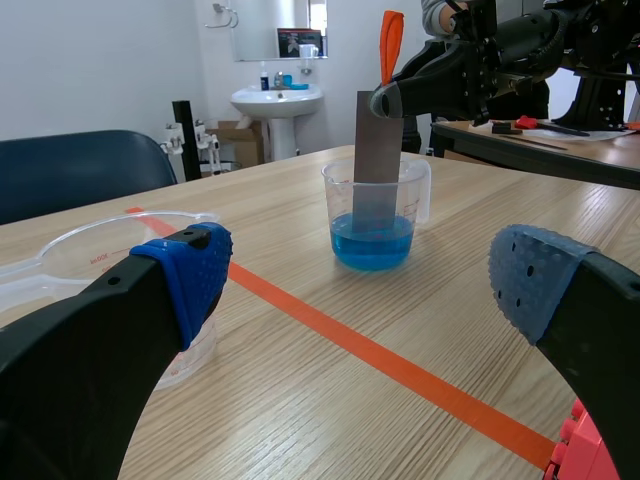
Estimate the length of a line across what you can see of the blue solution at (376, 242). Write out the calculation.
True size ≈ 7.3 cm
Edges: (331, 240), (410, 245)
Size in the image = sqrt((410 - 331)^2 + (245 - 240)^2) = 79 px
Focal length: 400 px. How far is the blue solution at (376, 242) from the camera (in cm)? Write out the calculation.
Depth = focal length * true size / size in the image = 400 * 7.3 / 79 = 37.0 cm
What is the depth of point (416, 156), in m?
0.80
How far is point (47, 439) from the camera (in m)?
0.06
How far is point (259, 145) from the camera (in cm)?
263.6
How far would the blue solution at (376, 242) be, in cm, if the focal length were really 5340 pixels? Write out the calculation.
Depth = focal length * true size / size in the image = 5340 * 7.3 / 79 = 493.4 cm
